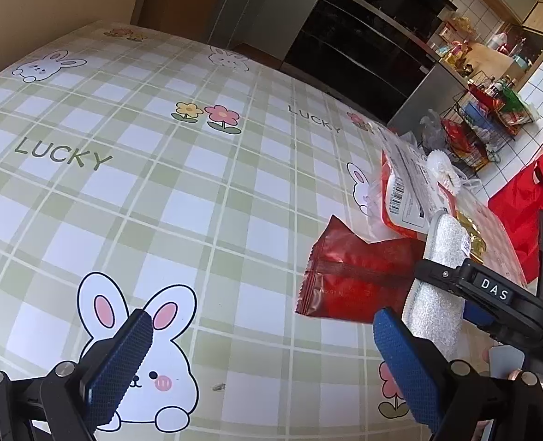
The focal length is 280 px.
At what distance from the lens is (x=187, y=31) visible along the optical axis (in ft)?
2.307

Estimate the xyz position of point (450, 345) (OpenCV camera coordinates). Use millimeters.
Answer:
(169, 115, 208)

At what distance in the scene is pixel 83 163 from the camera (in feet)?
0.613

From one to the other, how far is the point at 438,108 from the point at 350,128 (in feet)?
5.861

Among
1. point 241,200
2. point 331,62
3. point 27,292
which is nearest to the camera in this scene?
point 27,292

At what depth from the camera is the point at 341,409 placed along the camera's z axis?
161 millimetres

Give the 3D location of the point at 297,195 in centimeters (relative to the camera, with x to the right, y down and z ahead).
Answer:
(2.5, -2.5, 27.6)

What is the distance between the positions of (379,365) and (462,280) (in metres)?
0.094

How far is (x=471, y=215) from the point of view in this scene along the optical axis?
1.800 feet

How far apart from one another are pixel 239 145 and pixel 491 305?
0.268 meters

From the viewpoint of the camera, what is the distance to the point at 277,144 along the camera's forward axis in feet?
1.037

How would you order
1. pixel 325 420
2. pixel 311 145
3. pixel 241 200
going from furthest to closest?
pixel 311 145, pixel 241 200, pixel 325 420

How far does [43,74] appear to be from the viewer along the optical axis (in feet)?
0.727

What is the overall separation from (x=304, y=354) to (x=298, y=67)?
6.826 feet

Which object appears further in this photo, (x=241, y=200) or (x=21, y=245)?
(x=241, y=200)

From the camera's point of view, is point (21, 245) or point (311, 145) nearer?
point (21, 245)

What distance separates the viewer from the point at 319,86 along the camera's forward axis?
191.9 centimetres

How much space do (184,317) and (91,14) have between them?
57.4cm

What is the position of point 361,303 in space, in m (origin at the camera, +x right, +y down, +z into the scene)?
(0.070, 0.064, 0.205)

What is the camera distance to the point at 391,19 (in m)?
1.419

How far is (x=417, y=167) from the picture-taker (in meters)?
0.320

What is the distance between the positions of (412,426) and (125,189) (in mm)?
302

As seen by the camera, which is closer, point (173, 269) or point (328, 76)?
point (173, 269)
